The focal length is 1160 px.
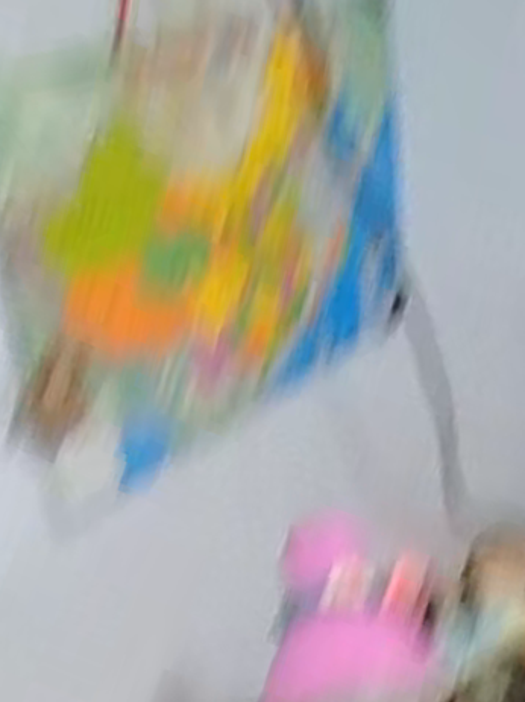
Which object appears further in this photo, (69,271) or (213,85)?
(213,85)

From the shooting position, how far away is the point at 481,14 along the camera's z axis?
1099mm

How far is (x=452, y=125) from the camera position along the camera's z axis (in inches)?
47.82

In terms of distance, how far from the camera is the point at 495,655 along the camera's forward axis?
41.26 inches

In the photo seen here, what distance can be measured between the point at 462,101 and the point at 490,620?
0.521 metres

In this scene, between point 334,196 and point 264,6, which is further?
point 334,196

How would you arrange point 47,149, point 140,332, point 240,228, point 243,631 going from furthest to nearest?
point 243,631
point 240,228
point 140,332
point 47,149

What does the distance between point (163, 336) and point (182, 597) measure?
11.85 inches

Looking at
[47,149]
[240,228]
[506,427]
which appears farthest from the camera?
[506,427]

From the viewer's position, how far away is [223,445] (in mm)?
1000

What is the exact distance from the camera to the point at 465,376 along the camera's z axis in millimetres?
1402

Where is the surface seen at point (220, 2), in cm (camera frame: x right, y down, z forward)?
(-2.7, -23.1, 79.4)

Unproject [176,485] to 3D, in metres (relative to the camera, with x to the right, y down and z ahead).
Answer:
(-0.074, 0.117, 1.002)

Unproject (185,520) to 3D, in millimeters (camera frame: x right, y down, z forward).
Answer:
(-67, 148, 1005)

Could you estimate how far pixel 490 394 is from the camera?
4.599 ft

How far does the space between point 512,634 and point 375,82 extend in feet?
1.710

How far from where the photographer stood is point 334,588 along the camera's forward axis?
2.261 ft

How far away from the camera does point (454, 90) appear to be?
1184mm

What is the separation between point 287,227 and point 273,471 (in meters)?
0.235

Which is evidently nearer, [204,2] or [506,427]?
[204,2]

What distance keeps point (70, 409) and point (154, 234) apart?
0.138 meters

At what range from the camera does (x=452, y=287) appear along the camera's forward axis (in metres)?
1.342

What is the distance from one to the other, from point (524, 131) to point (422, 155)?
0.377 ft
